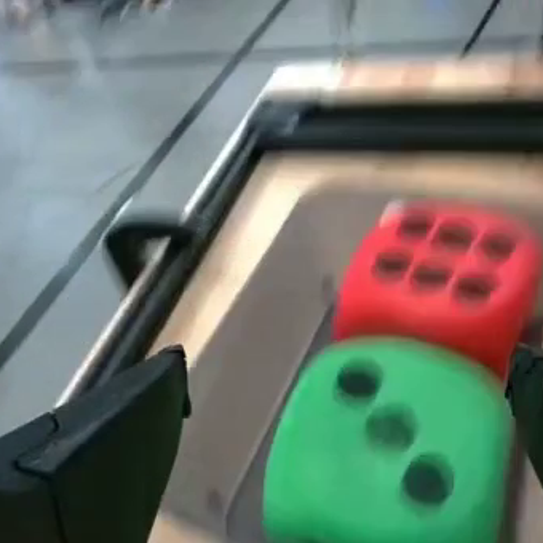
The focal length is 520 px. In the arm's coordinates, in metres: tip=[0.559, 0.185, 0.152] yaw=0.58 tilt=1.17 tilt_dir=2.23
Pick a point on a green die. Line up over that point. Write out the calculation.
Green die: pixel (387, 449)
Spot straight below the gripper: (380, 511)
Gap right in the picture ~ 0.004 m
Gap up in the picture ~ 0.020 m
Picture right, in the arm's axes = (cos(yaw), sin(yaw)) = (cos(0.58), sin(0.58)) = (0.836, 0.548)
Picture up, in the arm's axes = (-sin(yaw), cos(yaw)) = (-0.548, 0.836)
Move = gap right * picture right + gap up * picture up = 0.004 * (0.836, 0.548) + 0.020 * (-0.548, 0.836) = (-0.008, 0.019) m
Goal = tip + move = (0.559, 0.185) + (-0.008, 0.019) = (0.551, 0.204) m
Length of the move = sqrt((-0.008)**2 + 0.019**2) = 0.021 m
Lined up before moving (within 0.02 m)? 0.021 >= 0.02, so no
